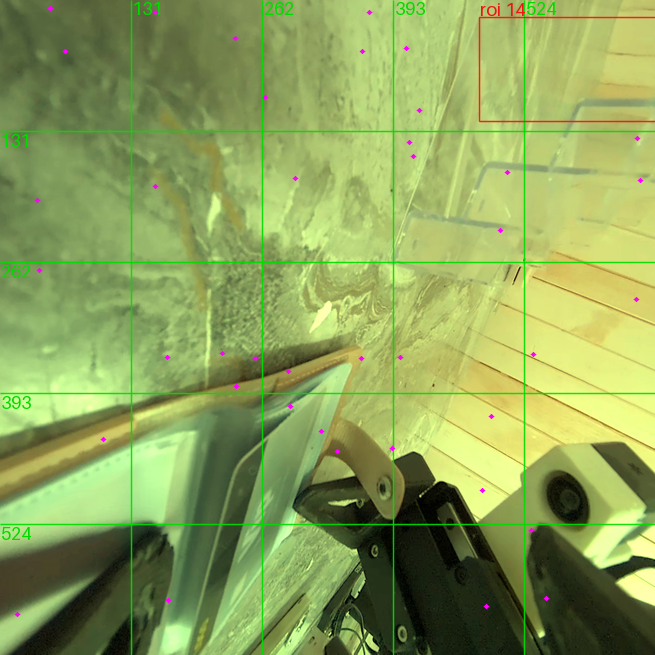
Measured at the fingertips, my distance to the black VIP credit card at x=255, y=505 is 5.0cm.
